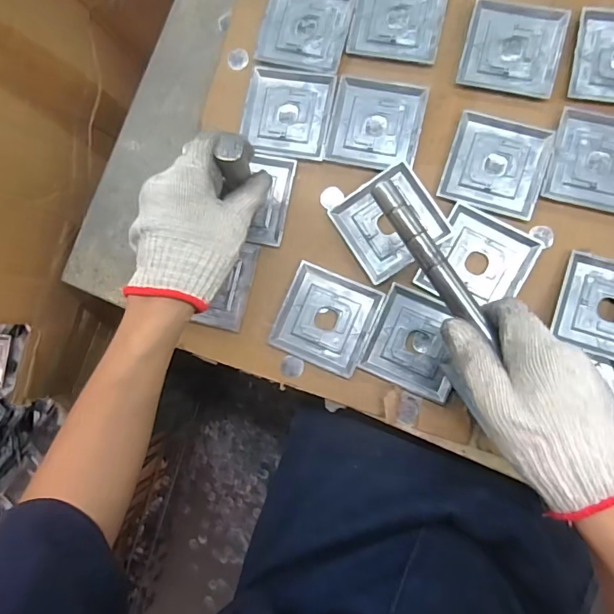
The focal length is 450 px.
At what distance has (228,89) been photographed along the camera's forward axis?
1.557 ft

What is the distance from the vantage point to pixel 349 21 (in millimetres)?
456

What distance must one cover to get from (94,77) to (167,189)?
1.203ft

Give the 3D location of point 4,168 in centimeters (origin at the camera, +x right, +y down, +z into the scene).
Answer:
(-34.0, -15.6, 50.0)

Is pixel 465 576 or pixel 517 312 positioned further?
pixel 465 576

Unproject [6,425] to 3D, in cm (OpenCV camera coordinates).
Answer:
(-51.0, 20.2, 75.5)

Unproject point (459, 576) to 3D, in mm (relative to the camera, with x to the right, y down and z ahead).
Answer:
(141, 249, 411)

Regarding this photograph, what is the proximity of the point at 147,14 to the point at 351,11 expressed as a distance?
347mm

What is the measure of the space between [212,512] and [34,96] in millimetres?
1000

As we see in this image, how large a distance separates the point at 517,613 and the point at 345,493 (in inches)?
7.33

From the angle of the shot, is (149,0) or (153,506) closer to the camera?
(149,0)

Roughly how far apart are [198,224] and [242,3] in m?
0.293

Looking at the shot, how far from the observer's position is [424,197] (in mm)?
426

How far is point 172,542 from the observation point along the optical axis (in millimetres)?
1138

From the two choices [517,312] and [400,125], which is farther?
[400,125]

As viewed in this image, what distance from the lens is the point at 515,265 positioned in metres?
0.420

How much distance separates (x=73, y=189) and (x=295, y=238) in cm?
33.4

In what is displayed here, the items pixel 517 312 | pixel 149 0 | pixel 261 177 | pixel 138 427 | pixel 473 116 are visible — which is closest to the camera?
pixel 517 312

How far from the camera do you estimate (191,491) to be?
1.152 meters

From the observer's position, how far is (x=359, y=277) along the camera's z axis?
0.441 m

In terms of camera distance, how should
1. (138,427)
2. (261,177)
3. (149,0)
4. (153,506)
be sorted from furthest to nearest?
(153,506)
(149,0)
(261,177)
(138,427)

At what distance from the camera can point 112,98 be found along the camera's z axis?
0.616m

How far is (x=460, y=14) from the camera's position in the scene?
1.460 feet
